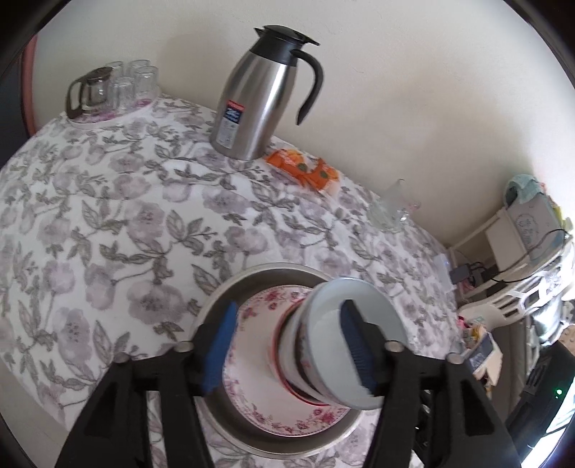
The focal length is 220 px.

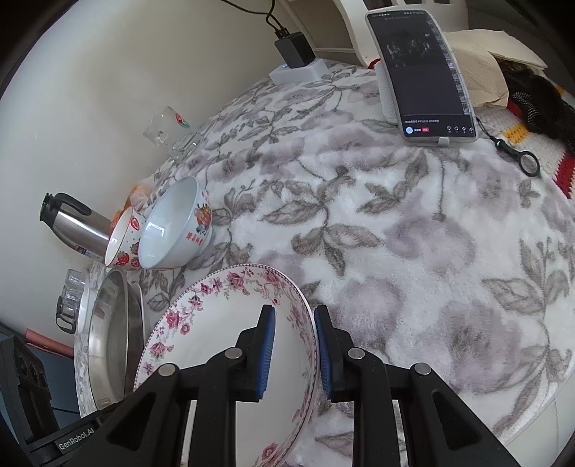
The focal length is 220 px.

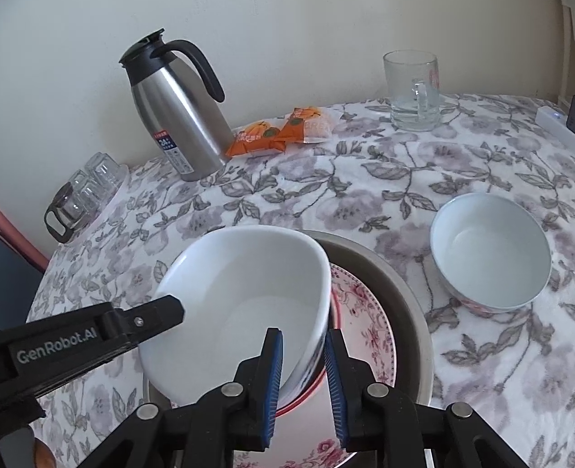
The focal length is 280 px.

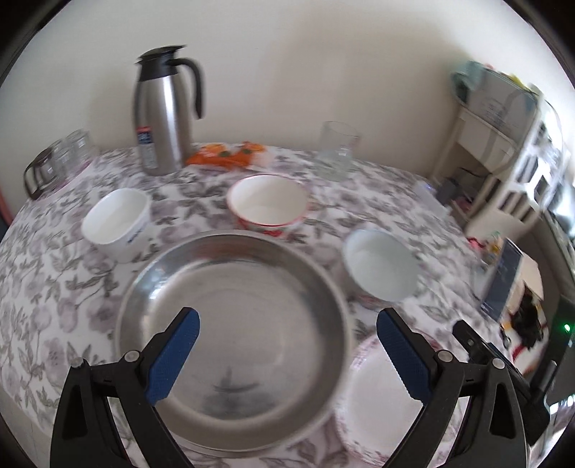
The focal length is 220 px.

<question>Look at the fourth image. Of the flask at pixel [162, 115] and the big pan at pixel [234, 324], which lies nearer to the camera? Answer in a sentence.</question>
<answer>Between the flask at pixel [162, 115] and the big pan at pixel [234, 324], the one closer to the camera is the big pan.</answer>
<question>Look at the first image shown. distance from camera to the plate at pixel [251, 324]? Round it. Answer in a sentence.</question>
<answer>Seen from the camera, the plate at pixel [251, 324] lies at a depth of 24 centimeters.</answer>
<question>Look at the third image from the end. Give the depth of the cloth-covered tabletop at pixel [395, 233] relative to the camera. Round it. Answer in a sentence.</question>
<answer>Measured from the camera, the cloth-covered tabletop at pixel [395, 233] is 14 centimeters away.</answer>
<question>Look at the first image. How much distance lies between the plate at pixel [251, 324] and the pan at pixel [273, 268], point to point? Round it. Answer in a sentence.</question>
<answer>The Euclidean distance from the plate at pixel [251, 324] to the pan at pixel [273, 268] measures 7 centimeters.</answer>
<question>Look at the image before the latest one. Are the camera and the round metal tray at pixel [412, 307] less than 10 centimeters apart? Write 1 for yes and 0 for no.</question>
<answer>0</answer>
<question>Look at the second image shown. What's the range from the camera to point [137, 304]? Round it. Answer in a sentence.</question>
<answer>Along the camera's viewing axis, point [137, 304] is 21 centimeters out.</answer>
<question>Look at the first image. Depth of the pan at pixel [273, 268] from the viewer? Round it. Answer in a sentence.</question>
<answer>Judging by eye, the pan at pixel [273, 268] is 26 centimeters from the camera.</answer>
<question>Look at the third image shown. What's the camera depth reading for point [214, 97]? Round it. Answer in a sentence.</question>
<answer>Judging by eye, point [214, 97] is 38 centimeters from the camera.</answer>
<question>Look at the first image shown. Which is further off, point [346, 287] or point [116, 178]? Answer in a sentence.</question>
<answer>Between point [116, 178] and point [346, 287], the one that lies farther from the camera is point [116, 178].</answer>
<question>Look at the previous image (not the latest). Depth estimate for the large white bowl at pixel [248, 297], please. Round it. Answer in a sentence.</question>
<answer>From where the picture was taken, the large white bowl at pixel [248, 297] is about 18 centimeters away.</answer>
